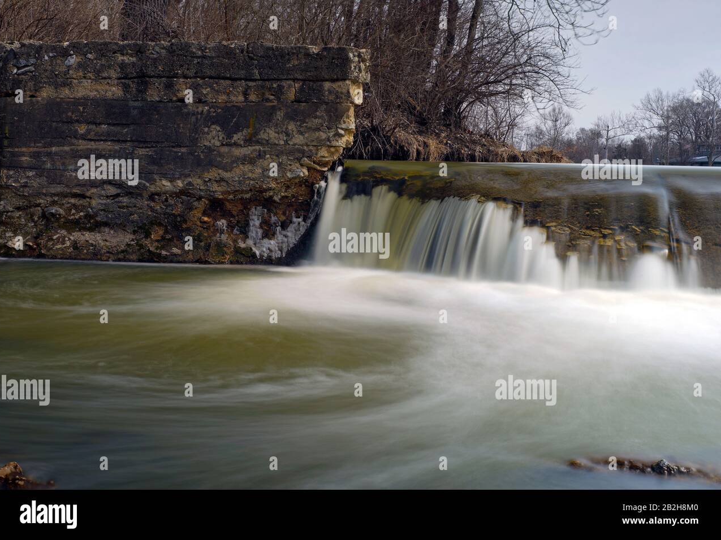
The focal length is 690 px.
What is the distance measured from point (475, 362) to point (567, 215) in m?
3.30

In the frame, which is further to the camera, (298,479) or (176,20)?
(176,20)

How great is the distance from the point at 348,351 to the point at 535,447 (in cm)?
200

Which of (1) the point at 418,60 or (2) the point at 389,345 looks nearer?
(2) the point at 389,345

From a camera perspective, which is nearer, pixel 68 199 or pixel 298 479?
pixel 298 479

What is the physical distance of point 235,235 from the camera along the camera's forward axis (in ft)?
29.8

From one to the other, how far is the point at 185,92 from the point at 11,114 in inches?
87.4

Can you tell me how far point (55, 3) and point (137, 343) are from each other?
890 cm

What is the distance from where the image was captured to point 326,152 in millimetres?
8523

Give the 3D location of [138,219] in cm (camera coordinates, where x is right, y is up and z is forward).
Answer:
(-287, 65, 885)

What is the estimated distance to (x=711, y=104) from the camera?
34975 millimetres

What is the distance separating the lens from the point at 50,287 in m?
7.24

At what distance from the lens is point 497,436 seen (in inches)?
147

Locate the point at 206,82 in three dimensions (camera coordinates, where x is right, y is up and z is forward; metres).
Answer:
(-1.87, 2.28, 8.33)

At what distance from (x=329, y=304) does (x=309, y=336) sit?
1233 millimetres

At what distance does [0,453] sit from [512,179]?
6.78 meters

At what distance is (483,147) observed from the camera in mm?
13990

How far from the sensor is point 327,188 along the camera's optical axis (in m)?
9.34

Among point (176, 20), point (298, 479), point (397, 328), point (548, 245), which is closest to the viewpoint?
point (298, 479)

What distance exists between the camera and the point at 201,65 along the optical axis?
8277mm

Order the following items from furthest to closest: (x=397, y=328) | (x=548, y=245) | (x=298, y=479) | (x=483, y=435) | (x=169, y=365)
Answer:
(x=548, y=245), (x=397, y=328), (x=169, y=365), (x=483, y=435), (x=298, y=479)

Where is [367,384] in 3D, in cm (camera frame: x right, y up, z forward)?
(4, -76, 453)

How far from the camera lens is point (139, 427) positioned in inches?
142
